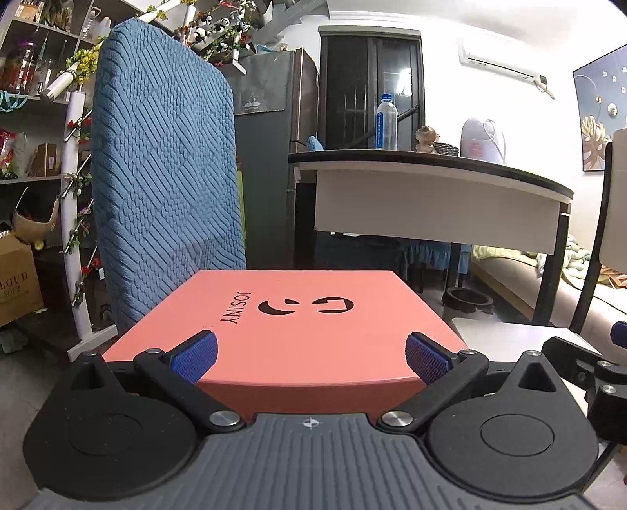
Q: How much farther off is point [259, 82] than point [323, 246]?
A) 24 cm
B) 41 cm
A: B)
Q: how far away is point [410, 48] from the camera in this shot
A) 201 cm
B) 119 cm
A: A)
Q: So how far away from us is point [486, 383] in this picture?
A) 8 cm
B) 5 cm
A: A)
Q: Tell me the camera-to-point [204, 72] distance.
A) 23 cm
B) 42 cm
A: B)
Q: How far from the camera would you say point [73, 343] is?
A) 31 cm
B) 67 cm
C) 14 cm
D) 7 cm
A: B)
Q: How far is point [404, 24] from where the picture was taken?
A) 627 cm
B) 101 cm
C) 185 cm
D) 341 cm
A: C)
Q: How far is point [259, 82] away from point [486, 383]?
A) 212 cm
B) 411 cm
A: A)
